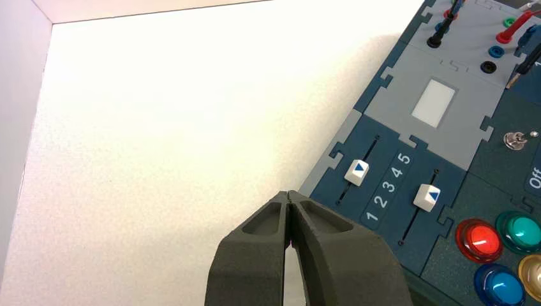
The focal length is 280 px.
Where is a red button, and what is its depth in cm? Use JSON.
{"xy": [478, 238], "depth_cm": 20.1}
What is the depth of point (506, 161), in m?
0.231
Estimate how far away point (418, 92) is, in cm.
25.8
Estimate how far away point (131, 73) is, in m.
0.374
